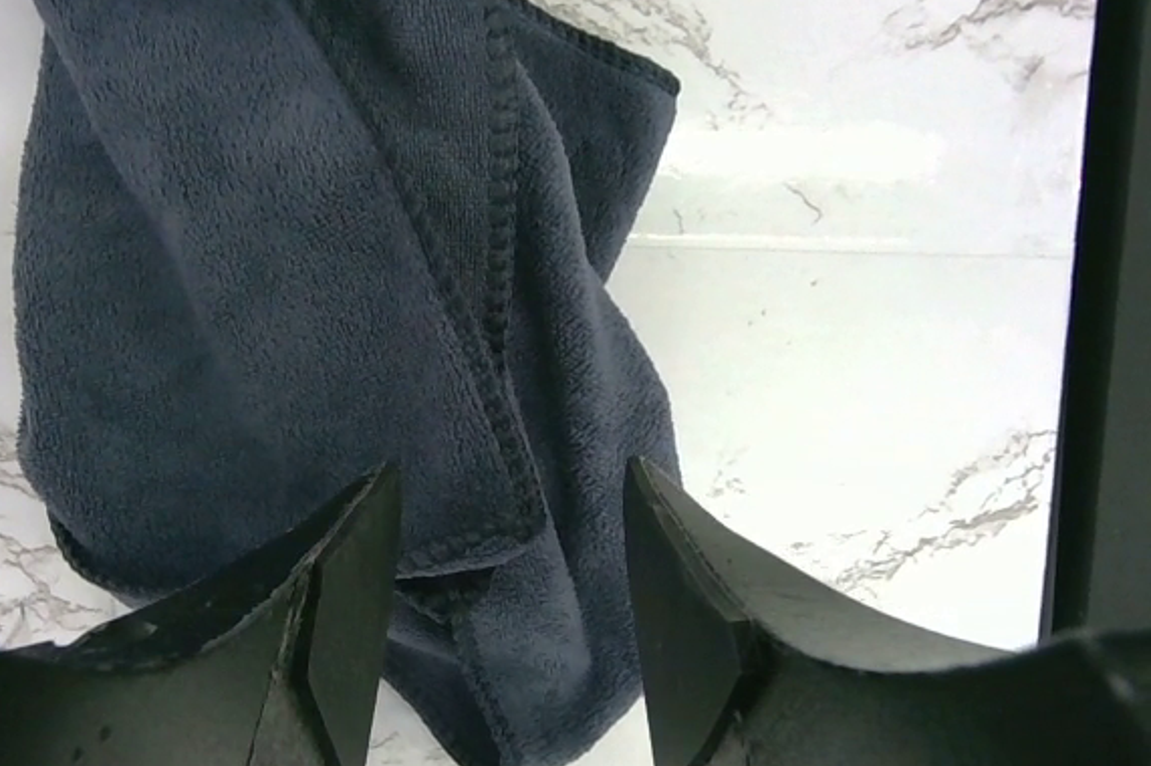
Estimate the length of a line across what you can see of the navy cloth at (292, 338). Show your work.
Physical span ≈ 14.4 cm
Opposite edges: (17, 338), (633, 338)
Apparent span = 633 − 17 = 616 px
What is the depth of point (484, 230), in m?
0.160
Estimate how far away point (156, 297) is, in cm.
19.0
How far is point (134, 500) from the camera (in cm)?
18.7
